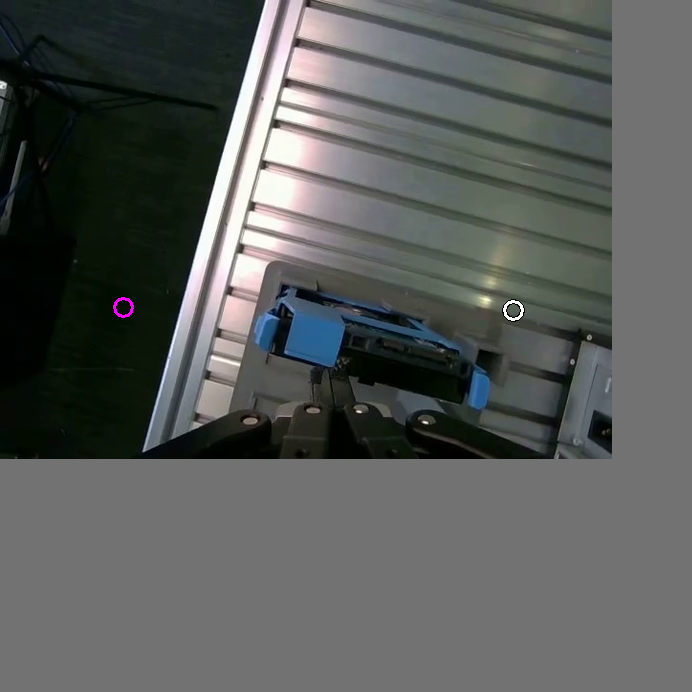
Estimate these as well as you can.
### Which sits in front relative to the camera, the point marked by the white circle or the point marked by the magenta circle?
point marked by the white circle

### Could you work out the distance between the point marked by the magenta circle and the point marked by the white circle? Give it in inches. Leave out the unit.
42.7

